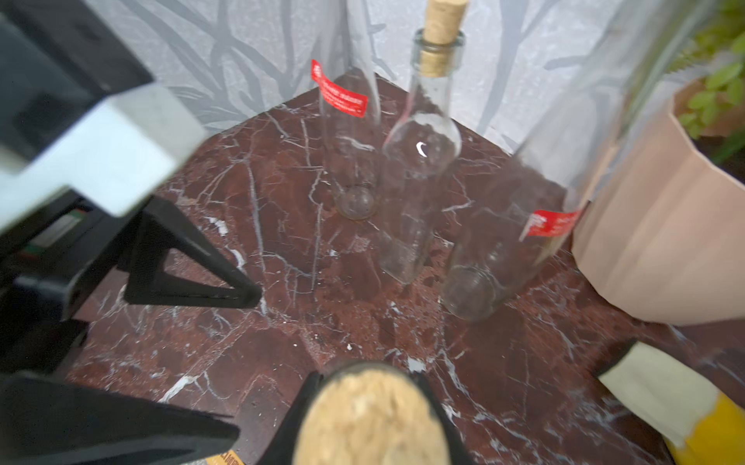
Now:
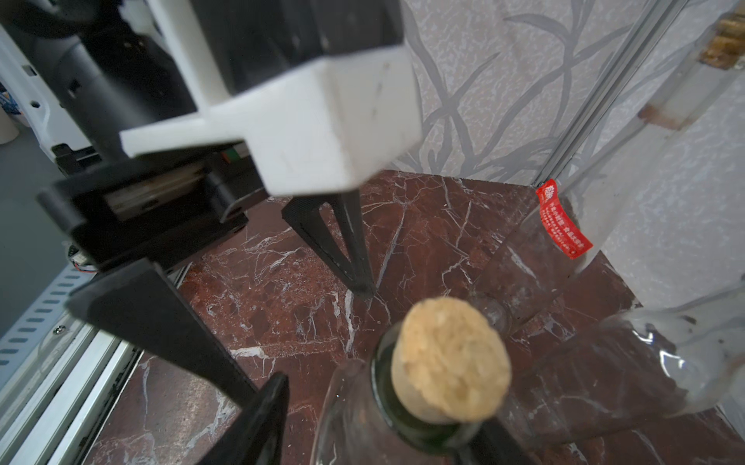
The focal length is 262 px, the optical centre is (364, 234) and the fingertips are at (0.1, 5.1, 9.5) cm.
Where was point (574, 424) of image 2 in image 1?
[423, 226]
